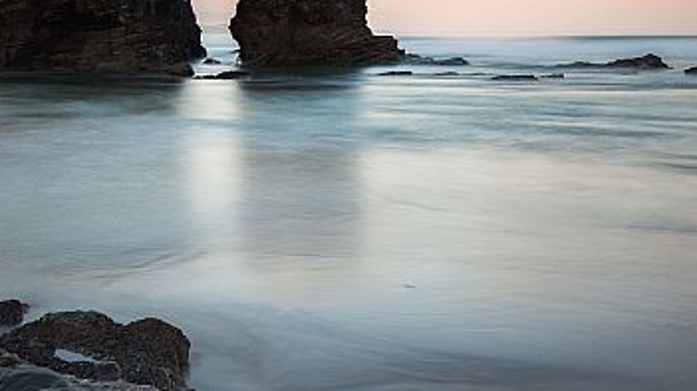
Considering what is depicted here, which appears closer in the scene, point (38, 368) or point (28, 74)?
point (38, 368)

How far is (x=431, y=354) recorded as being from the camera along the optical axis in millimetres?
5120

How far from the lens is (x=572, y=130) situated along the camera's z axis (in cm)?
2028

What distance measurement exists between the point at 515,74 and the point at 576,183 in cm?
3410

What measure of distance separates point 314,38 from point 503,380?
41.9 metres

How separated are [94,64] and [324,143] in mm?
24367

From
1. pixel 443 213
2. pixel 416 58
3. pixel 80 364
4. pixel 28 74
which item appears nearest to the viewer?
pixel 80 364

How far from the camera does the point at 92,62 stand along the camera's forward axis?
123 feet

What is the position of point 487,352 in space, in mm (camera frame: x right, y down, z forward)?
(813, 939, 5214)

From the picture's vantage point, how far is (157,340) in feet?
15.1

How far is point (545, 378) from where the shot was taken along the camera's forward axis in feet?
16.0

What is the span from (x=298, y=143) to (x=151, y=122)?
4814 millimetres

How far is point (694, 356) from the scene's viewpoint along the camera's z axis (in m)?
5.35

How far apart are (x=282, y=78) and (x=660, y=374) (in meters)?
32.5

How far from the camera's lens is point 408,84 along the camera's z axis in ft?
116

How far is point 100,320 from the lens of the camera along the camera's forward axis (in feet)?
15.5

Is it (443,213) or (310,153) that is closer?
(443,213)

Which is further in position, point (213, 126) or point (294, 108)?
point (294, 108)

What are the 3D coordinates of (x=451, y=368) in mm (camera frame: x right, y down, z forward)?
(570, 986, 4936)

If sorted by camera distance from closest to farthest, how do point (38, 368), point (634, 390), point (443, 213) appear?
point (38, 368), point (634, 390), point (443, 213)

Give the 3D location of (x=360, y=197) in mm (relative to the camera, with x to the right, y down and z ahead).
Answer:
(124, 17, 10631)

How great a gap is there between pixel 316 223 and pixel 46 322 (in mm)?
4411

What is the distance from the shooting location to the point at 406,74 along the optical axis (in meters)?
40.6
